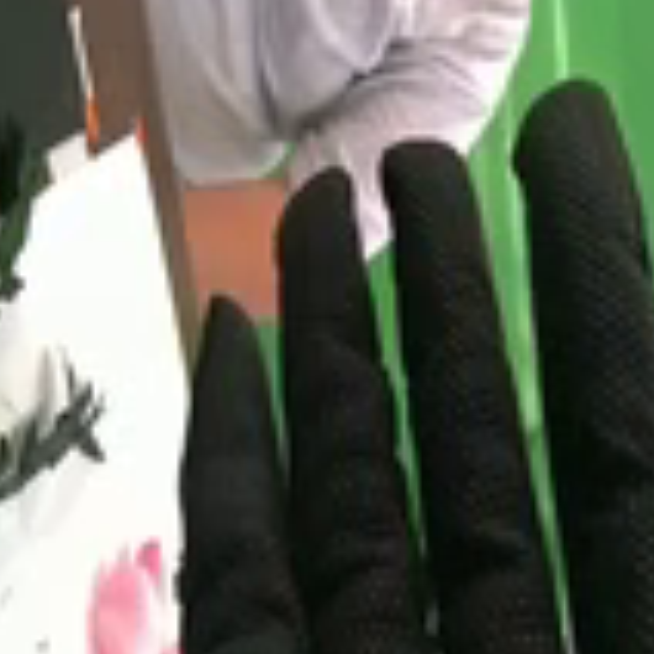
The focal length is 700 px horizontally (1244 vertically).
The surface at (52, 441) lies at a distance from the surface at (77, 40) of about 13.1cm.
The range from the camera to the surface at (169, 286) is 44.8cm.
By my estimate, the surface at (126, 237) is 38.8cm from the camera.
